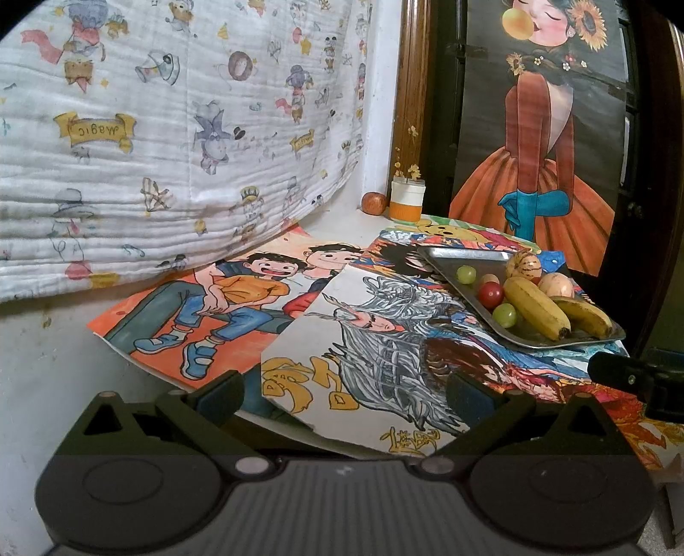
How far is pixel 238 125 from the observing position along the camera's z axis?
0.930 ft

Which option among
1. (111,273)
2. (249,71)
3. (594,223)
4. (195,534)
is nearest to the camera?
(195,534)

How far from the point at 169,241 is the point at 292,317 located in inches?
5.22

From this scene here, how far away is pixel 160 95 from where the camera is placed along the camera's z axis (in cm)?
18.7

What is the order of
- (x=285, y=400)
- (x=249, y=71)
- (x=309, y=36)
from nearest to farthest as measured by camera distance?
1. (x=285, y=400)
2. (x=249, y=71)
3. (x=309, y=36)

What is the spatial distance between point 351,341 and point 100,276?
0.681ft

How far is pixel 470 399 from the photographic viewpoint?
110 mm

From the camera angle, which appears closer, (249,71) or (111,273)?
(111,273)

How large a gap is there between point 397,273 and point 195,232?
0.792ft

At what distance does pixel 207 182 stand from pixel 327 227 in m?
0.346

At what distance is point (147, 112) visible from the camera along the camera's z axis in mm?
184

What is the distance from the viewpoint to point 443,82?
0.814 meters

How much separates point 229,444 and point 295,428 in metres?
0.097

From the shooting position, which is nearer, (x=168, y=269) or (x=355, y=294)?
(x=168, y=269)

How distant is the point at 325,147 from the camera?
51.8cm

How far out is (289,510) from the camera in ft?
0.149

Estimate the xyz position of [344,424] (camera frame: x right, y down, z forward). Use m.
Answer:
(0.000, 0.065, 0.151)

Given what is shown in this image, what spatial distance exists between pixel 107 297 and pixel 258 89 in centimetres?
26.3

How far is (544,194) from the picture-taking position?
83.4 cm

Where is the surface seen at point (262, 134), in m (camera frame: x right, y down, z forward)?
(-0.095, -0.186, 0.325)

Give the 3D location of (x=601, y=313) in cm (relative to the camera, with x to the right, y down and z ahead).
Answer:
(25.9, 1.7, 24.2)

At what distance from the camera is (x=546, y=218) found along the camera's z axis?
0.858 m

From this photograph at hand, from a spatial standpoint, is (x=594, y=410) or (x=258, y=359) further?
(x=258, y=359)
